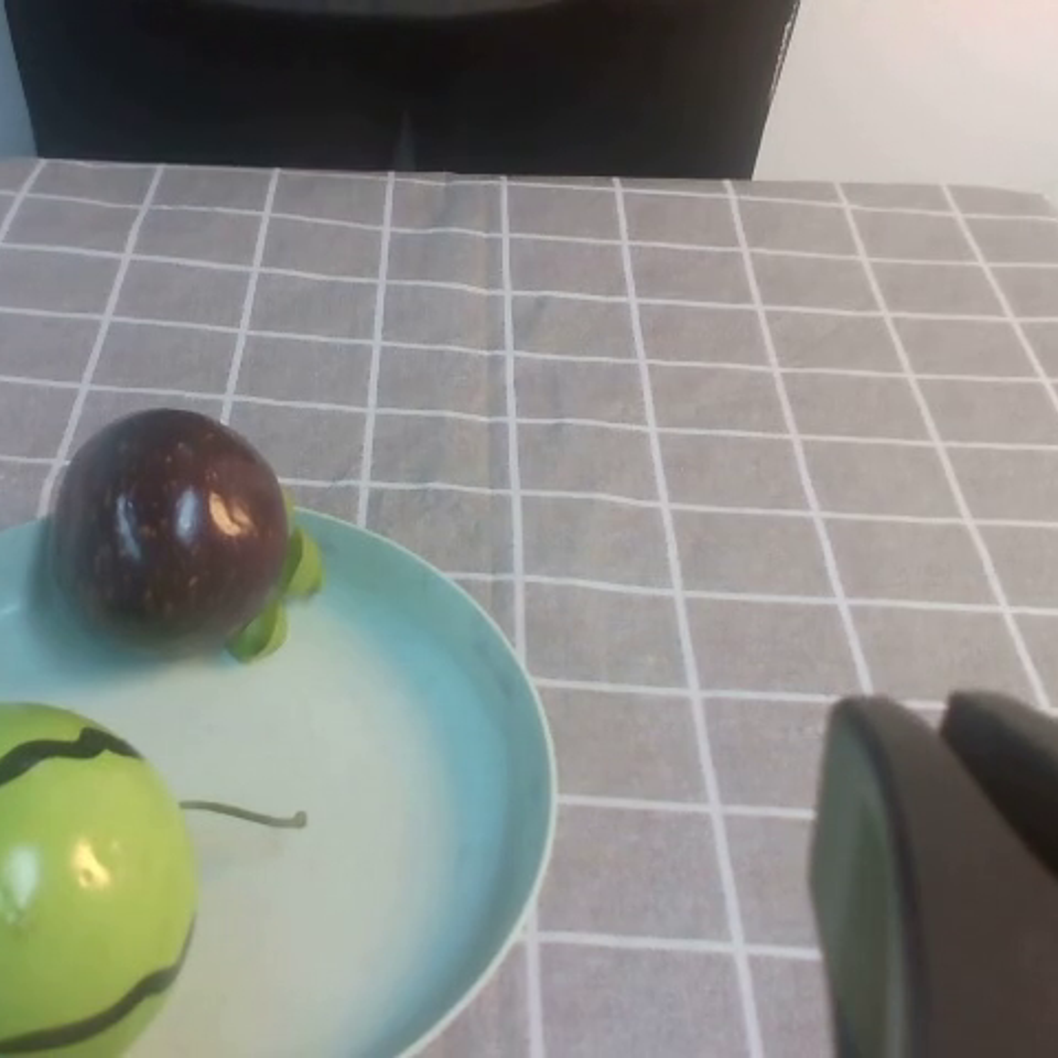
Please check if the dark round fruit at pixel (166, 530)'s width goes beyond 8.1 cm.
no
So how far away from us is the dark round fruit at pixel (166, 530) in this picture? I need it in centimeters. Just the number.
33.3
